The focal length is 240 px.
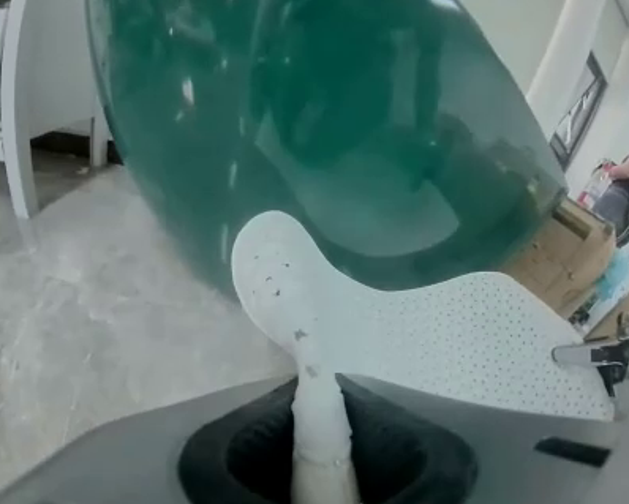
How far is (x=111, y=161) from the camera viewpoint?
0.755m

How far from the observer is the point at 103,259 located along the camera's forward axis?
43.0cm

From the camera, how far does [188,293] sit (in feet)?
1.519

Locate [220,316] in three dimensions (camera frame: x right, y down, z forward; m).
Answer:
(-0.188, 0.129, 0.450)

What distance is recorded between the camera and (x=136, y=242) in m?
0.509

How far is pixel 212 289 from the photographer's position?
0.494 metres

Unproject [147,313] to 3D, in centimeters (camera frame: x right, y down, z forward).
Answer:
(-31.2, 11.4, 38.8)

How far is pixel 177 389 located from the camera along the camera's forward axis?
0.309m

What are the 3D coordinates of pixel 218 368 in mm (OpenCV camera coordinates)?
(-162, 196, 362)

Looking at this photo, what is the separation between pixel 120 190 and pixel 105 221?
190mm

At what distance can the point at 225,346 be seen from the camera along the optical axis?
402 mm

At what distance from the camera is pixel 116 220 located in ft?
1.766

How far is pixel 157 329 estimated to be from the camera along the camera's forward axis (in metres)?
0.373
